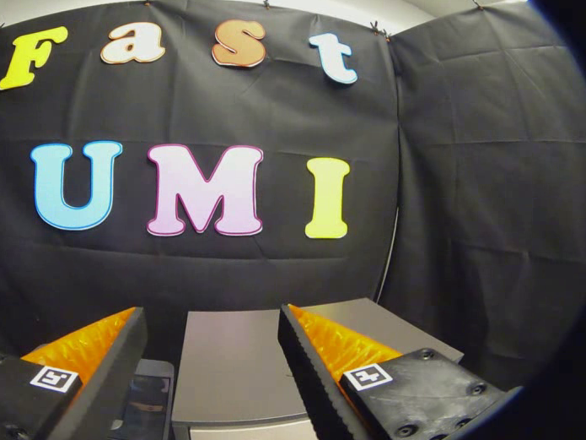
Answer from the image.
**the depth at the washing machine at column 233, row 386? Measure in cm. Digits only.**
27.3

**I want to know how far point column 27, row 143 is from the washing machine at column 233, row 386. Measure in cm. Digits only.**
98.8

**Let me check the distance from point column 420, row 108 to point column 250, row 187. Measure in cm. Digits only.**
73.4

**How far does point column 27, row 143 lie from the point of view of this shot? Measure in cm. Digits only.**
55.7

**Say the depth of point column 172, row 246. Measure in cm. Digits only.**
76.1

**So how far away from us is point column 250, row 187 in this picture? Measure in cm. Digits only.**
83.4

